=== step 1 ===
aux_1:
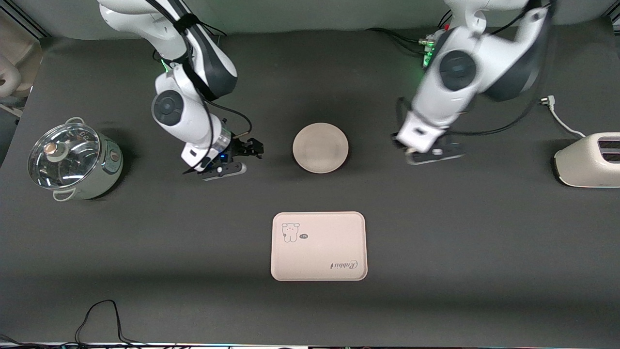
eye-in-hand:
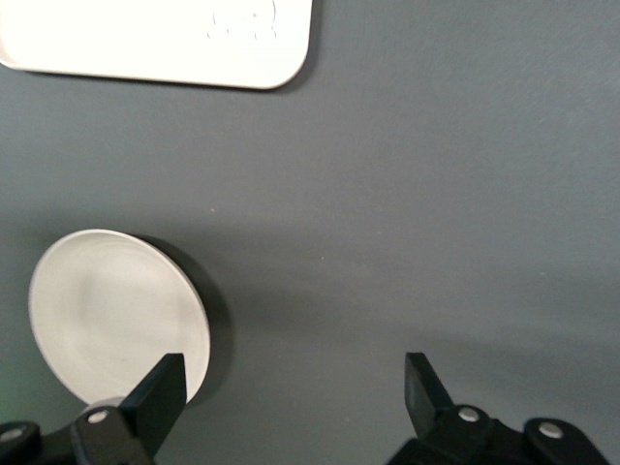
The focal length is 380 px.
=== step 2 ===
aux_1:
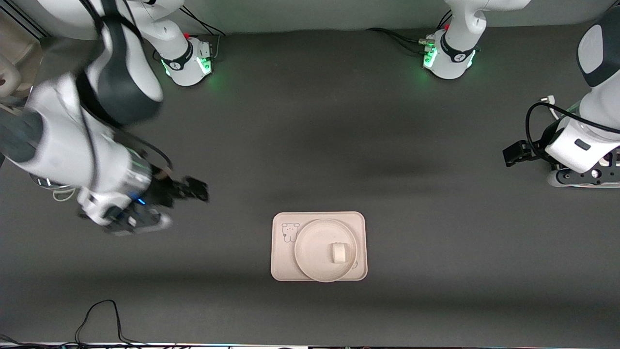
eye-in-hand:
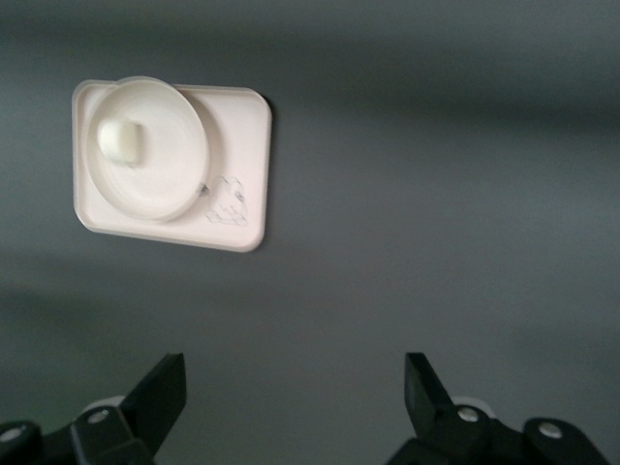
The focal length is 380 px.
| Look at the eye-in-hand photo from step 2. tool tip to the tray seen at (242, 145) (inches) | 16.2 |
